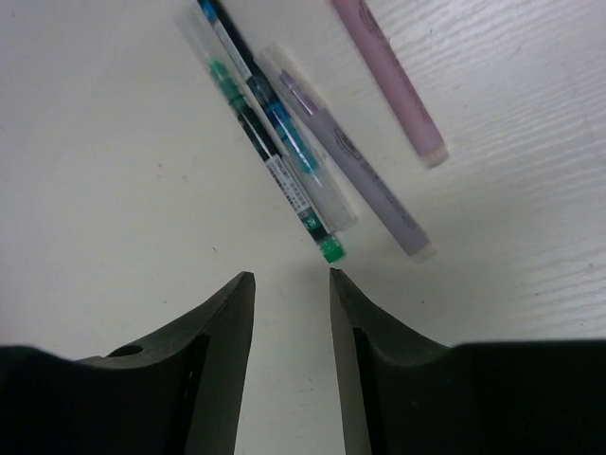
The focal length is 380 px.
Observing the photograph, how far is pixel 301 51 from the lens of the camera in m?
0.168

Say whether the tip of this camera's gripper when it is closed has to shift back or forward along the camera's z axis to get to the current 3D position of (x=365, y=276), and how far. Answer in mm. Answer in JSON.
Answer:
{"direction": "forward", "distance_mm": 37}

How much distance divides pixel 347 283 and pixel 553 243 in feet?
0.302

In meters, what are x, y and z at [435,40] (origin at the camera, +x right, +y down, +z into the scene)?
(0.052, -0.076, 0.148)

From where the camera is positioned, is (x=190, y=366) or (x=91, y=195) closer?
(x=190, y=366)

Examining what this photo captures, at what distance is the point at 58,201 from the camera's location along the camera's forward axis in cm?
26.4

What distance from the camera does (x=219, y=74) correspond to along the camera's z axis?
0.184 meters

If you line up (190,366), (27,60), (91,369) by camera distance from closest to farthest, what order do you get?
(91,369), (190,366), (27,60)

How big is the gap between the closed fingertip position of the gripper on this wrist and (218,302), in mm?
48

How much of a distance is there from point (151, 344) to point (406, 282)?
13.0 centimetres

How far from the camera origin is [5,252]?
1.012ft

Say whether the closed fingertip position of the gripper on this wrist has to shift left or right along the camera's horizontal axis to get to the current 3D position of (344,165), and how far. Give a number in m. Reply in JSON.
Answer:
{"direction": "right", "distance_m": 0.023}

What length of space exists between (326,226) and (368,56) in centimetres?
7.9

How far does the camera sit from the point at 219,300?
109mm

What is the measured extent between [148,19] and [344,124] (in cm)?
12.3

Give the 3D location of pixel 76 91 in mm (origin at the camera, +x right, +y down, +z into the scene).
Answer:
(-142, -86, 230)

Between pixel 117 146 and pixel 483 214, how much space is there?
0.684ft

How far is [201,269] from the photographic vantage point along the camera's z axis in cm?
22.8

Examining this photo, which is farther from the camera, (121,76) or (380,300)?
(121,76)

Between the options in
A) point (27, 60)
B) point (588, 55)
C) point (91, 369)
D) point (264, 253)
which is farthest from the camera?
point (27, 60)

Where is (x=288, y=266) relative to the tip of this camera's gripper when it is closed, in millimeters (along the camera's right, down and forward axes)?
(-4, 1, 53)

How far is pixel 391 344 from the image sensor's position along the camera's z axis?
0.246ft

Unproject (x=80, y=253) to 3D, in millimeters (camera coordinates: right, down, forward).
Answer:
(-163, 17, 270)

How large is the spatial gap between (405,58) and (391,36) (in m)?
0.011

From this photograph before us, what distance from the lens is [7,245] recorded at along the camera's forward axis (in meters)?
0.305

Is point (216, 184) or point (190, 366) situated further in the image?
point (216, 184)

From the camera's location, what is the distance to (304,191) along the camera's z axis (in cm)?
18.5
